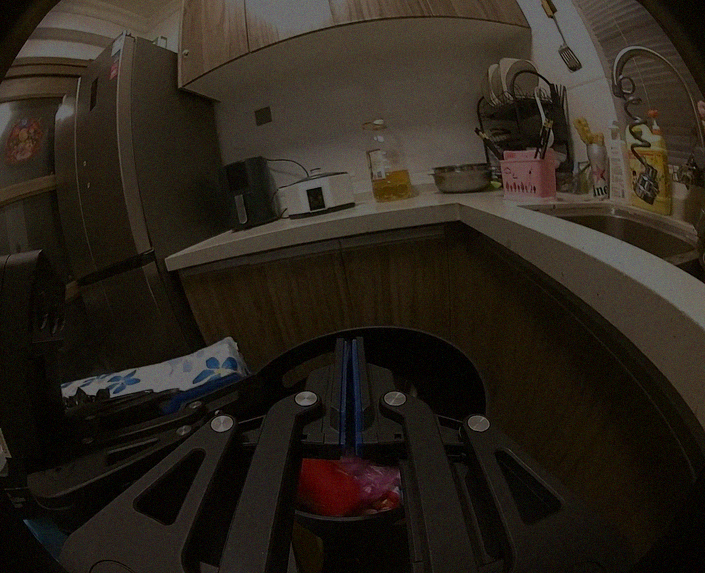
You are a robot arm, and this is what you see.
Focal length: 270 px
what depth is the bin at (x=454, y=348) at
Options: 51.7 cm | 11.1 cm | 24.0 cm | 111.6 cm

24.0 cm

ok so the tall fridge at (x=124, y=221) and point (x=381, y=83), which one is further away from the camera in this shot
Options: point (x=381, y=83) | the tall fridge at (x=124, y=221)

point (x=381, y=83)

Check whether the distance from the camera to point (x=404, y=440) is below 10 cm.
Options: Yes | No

Yes

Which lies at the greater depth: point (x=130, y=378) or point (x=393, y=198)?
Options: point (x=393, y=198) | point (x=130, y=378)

point (x=393, y=198)

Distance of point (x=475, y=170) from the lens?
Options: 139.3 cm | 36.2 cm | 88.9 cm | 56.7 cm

88.9 cm

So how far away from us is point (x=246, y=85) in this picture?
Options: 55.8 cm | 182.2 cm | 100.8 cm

100.8 cm

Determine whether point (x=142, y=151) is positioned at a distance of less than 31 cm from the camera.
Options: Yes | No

No

